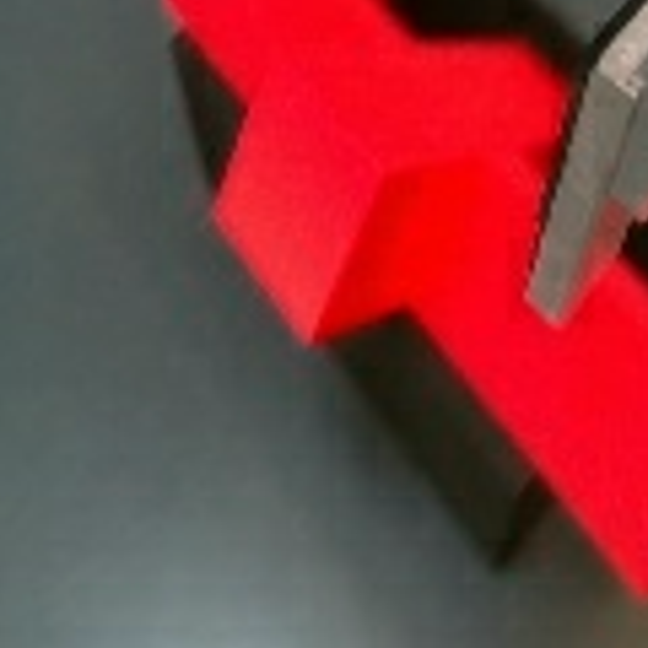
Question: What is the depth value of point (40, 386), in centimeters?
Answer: 23.9 centimeters

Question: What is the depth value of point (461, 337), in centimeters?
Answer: 17.6 centimeters

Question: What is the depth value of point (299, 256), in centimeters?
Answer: 15.7 centimeters

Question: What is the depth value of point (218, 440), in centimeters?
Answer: 23.0 centimeters

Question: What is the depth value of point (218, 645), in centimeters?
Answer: 21.2 centimeters

